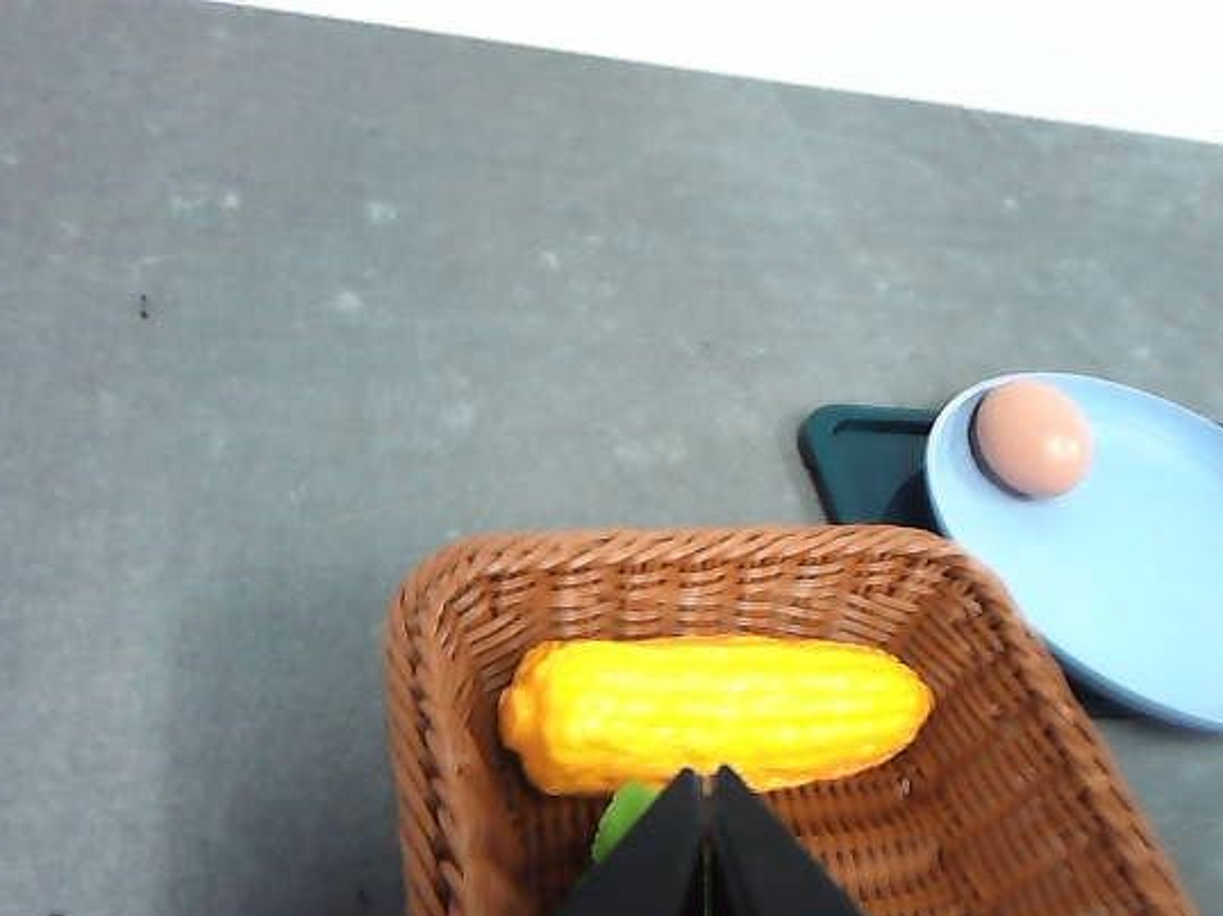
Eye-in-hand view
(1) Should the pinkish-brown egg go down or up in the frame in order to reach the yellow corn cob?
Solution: down
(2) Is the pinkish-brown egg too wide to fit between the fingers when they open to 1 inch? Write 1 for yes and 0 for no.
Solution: 1
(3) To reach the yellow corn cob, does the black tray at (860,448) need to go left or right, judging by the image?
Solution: left
